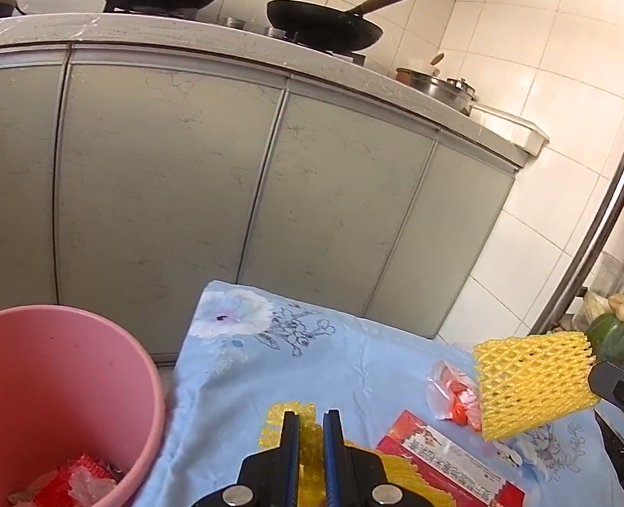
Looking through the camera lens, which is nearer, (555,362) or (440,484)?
(555,362)

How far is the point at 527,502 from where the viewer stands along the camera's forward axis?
25.1 cm

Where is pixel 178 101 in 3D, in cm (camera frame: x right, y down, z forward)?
(-22.7, -27.5, 59.7)

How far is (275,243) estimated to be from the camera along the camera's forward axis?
828 mm

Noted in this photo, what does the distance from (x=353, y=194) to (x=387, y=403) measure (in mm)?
592

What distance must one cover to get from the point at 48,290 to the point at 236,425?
61.3 cm

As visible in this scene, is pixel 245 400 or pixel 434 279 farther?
pixel 434 279

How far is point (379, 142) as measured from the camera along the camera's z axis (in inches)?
31.85

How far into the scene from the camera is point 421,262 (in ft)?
3.504

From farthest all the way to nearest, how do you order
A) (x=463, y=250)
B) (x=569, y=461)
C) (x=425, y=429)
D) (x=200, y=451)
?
(x=463, y=250), (x=569, y=461), (x=425, y=429), (x=200, y=451)

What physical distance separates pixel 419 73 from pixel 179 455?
1.026m

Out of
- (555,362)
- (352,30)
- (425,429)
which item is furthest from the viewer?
(352,30)

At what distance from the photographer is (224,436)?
24.2 cm

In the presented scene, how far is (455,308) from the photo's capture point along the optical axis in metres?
1.243

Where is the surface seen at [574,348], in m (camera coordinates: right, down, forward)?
(0.156, 0.048, 0.180)

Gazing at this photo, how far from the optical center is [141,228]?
2.217ft

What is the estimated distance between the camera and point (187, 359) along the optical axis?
0.306 metres

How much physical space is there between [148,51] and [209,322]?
18.93 inches

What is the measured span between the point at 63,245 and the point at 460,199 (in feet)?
3.194

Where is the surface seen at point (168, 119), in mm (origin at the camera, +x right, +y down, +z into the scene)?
(-247, -245, 605)

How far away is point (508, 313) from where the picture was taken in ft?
3.469

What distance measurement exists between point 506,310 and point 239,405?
1037 millimetres
